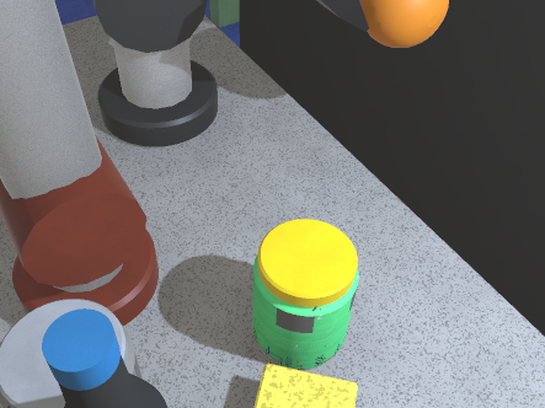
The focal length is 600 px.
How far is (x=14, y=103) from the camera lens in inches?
13.86

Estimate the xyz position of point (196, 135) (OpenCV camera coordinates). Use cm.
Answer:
(-8.7, -7.8, 68.3)

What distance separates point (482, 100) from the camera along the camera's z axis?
63.0 centimetres

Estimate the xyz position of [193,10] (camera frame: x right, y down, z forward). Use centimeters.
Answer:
(-7.6, -18.7, 57.5)

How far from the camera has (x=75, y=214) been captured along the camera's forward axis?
1.359 ft

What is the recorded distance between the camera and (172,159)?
0.66 meters

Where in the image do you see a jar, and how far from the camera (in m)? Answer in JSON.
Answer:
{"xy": [303, 293], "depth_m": 0.423}

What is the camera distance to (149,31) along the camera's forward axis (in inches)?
22.69

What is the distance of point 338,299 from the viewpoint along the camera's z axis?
0.44m

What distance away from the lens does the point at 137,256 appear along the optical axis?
52.7 cm

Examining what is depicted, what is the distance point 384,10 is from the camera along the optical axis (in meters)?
0.50
